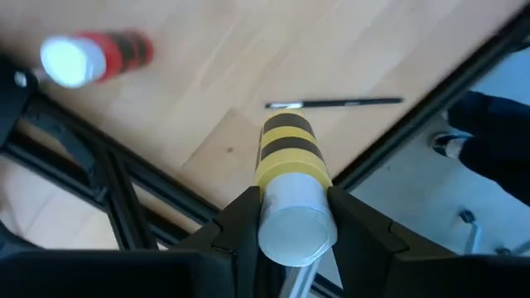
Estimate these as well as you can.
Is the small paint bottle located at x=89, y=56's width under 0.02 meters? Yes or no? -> No
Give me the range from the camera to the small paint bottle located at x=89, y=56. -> 16.3 centimeters
